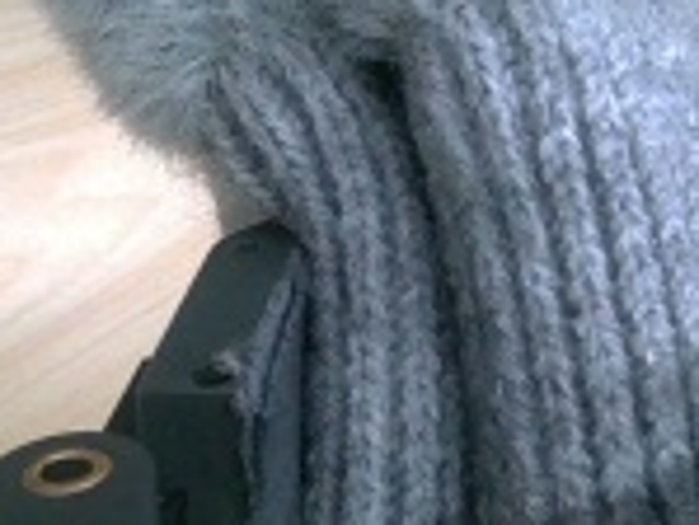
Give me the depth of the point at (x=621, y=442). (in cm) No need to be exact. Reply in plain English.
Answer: 8 centimeters from the camera.
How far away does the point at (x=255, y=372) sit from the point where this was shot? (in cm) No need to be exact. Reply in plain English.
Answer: About 8 centimeters.
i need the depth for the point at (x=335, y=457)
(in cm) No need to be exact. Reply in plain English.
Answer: 9 centimeters or so.
